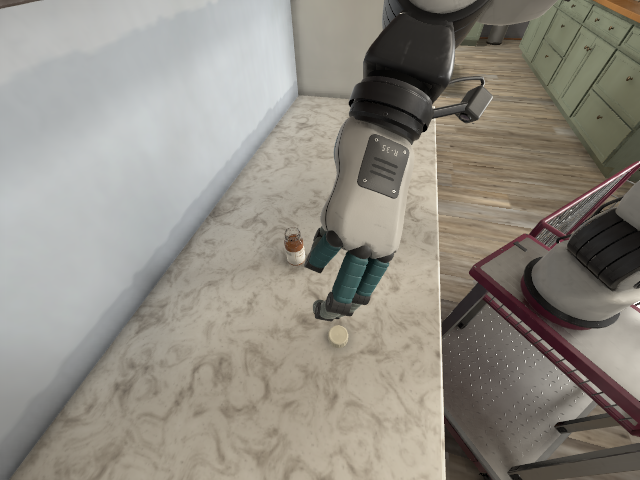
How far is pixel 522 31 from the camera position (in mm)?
4694

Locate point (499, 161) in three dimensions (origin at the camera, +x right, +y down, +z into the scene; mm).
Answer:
(1622, -709, 2410)

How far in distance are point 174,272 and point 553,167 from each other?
3.012 meters

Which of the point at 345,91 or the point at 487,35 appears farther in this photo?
the point at 487,35

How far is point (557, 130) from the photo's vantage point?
8.957ft

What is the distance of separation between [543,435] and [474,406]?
242 millimetres

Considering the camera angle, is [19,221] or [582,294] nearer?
[19,221]

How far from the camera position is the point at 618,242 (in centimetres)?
43.9

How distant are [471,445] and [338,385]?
0.907m

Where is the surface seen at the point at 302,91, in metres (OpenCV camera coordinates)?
(-0.084, -0.713, 1.281)

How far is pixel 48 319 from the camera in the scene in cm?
42.0

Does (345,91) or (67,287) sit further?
(345,91)

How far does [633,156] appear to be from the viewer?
2.050 meters

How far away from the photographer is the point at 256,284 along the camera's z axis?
0.610 metres

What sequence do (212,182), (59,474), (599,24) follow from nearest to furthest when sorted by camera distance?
(59,474)
(212,182)
(599,24)

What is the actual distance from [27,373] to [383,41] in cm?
63.3

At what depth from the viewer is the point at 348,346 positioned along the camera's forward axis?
0.515 m

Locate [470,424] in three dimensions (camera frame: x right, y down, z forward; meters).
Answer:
(0.586, 0.718, 1.039)

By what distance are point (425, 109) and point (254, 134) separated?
870mm

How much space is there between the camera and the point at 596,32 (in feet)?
8.278

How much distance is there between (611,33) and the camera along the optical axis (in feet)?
7.603

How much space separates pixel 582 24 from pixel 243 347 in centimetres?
436.4

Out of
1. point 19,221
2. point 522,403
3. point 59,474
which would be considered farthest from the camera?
point 522,403
